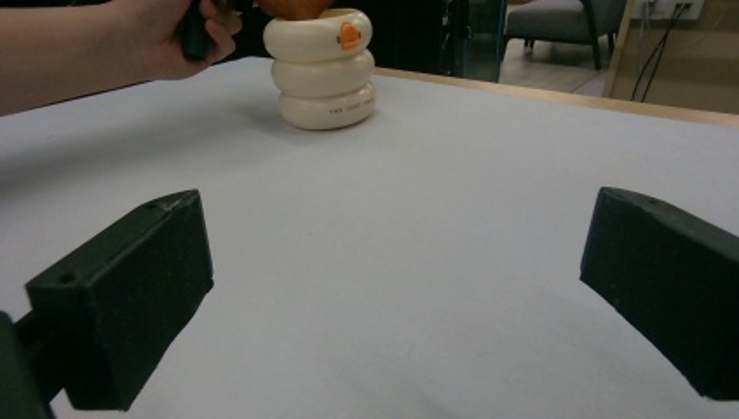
- measured depth of the cup: 34.8 centimeters.
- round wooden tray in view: No.
